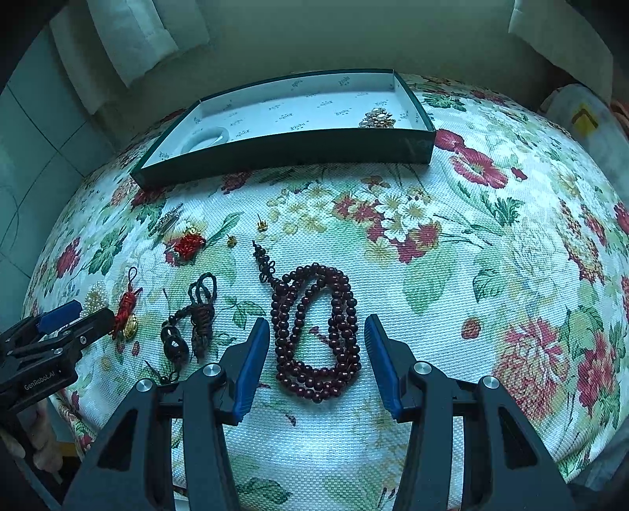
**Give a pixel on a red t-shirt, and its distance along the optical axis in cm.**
not in the image

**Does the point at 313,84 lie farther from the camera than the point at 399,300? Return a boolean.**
true

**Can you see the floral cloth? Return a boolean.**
true

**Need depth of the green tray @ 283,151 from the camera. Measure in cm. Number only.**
19.2

